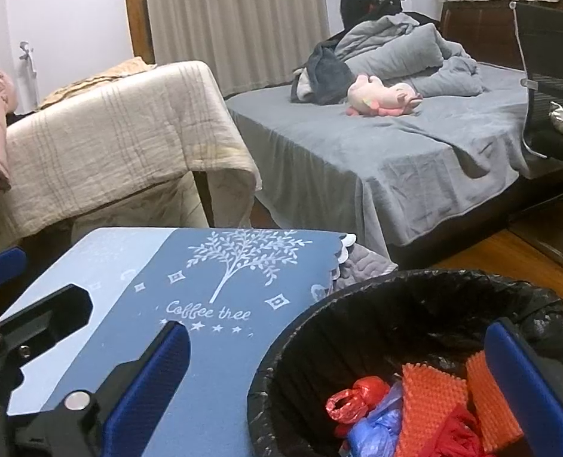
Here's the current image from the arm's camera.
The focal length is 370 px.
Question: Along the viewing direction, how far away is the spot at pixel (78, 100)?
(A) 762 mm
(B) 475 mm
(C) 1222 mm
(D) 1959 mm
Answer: A

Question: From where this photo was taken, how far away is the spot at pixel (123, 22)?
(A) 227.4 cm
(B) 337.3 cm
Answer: A

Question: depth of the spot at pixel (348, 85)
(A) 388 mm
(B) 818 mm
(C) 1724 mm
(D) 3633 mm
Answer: C

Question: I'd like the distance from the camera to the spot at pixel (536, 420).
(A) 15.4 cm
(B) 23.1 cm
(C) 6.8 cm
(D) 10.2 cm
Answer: C

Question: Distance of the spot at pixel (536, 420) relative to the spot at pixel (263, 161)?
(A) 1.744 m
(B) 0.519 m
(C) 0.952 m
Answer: A

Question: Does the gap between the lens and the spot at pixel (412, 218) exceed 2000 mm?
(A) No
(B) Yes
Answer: A

